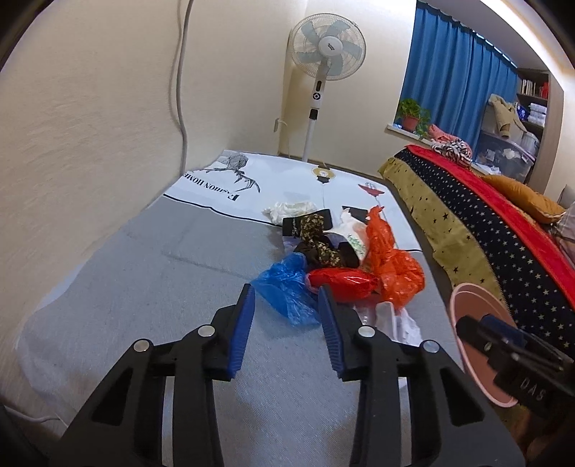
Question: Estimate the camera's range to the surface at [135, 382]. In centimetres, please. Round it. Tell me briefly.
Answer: The surface at [135, 382] is at a depth of 5 cm.

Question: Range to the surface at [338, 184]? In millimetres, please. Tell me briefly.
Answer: The distance from the camera to the surface at [338, 184] is 537 mm.

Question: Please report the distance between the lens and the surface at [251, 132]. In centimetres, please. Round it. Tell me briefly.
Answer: Measured from the camera, the surface at [251, 132] is 80 cm away.

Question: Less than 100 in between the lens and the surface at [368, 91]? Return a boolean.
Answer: True

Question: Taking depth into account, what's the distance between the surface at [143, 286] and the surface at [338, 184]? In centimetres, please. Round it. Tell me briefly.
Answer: Going straight from the surface at [143, 286] to the surface at [338, 184] covers 48 cm.

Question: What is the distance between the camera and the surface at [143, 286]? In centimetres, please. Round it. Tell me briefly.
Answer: The z-distance from the camera to the surface at [143, 286] is 21 cm.

